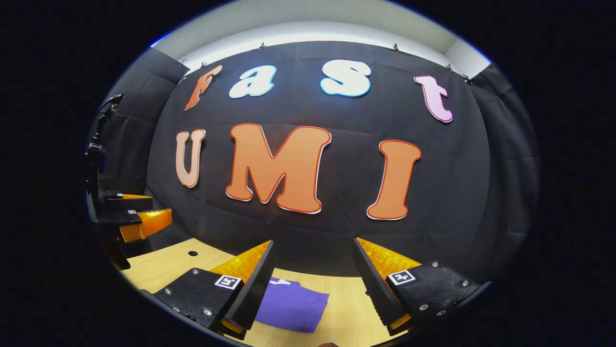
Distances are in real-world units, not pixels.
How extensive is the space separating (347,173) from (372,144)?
9.1 centimetres

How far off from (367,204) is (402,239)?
0.180 metres

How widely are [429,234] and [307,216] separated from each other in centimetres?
37.5

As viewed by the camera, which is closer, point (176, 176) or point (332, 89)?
point (332, 89)

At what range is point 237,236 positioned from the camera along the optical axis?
1.328 feet

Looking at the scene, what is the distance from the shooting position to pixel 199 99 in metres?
0.365

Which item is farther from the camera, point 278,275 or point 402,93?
point 278,275

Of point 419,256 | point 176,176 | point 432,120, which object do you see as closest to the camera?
point 432,120

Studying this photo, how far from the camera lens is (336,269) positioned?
1.288 feet

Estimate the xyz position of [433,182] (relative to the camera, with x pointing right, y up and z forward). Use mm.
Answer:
(324, -16, 304)

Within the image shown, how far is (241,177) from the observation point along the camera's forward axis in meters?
0.352

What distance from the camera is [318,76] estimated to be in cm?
30.0

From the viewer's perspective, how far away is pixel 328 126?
31.4 centimetres

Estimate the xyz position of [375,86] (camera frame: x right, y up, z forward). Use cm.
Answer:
(16.0, 24.7, 28.5)

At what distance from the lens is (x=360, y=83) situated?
0.288 m

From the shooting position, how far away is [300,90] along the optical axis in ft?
1.014

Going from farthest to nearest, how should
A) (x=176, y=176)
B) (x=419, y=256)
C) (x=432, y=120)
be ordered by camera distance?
(x=176, y=176) → (x=419, y=256) → (x=432, y=120)

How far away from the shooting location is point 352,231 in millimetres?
353

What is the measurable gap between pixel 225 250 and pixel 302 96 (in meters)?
0.598

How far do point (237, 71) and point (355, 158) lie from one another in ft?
1.549

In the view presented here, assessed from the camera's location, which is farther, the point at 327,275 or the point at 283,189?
the point at 327,275

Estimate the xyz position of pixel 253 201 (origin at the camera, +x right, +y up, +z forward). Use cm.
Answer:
(-13.8, -6.7, 36.3)

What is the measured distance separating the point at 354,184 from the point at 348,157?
0.229ft
